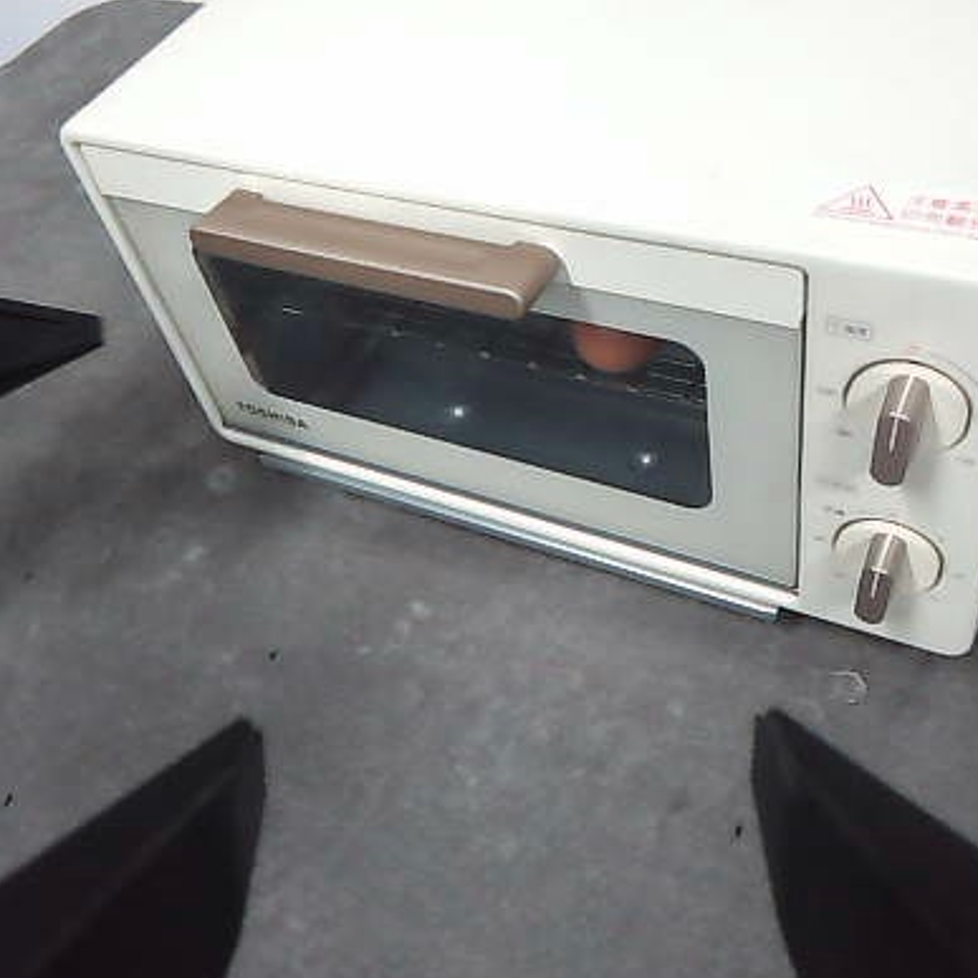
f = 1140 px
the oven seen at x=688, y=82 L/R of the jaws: Right.
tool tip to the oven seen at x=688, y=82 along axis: 30.4 centimeters.
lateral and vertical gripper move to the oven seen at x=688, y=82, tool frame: Right 6.2 centimeters; up 5.8 centimeters.
